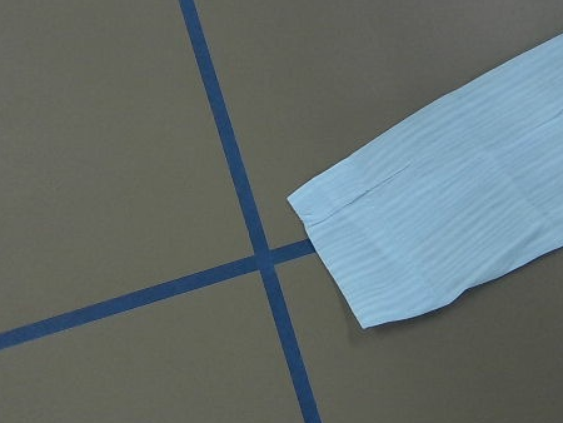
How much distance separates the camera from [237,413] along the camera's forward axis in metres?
0.360

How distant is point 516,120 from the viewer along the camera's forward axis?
1.250 ft

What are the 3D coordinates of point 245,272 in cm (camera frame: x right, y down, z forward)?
(-2.3, 3.9, 37.2)

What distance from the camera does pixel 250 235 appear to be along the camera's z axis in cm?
37.5

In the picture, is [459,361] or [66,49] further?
[66,49]

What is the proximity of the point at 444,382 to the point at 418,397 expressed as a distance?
19 mm

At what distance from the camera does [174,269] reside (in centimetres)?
37.3

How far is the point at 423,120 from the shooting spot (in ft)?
1.254

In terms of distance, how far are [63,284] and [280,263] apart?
138mm

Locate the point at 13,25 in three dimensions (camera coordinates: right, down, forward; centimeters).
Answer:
(-18.4, -12.7, 39.8)

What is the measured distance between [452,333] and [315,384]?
91 millimetres

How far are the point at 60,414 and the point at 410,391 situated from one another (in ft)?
0.704

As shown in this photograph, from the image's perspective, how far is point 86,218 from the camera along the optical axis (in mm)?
378

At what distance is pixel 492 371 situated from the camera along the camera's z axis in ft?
1.186

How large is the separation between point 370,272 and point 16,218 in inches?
9.04

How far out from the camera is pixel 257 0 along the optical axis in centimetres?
39.8

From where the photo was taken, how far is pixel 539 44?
391 mm

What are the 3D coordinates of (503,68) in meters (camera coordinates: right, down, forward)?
(0.150, -0.097, 0.387)

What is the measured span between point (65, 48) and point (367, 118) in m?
0.210

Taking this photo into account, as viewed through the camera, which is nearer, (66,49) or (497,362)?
(497,362)
